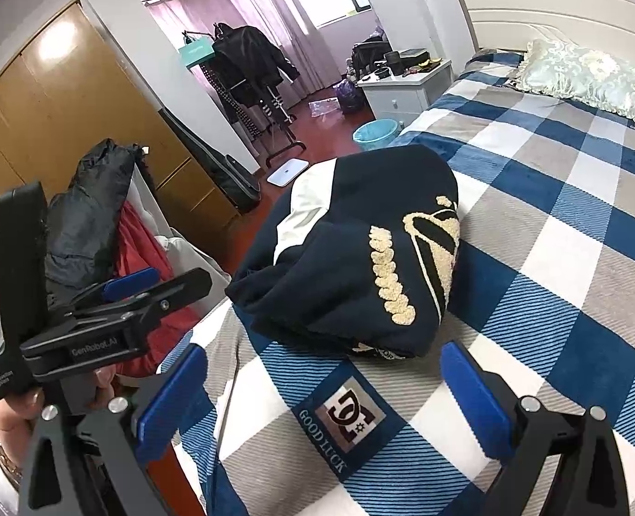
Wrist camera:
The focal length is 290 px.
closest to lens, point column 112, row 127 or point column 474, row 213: Point column 474, row 213
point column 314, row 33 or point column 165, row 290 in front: Point column 165, row 290
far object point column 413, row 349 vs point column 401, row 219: Point column 401, row 219
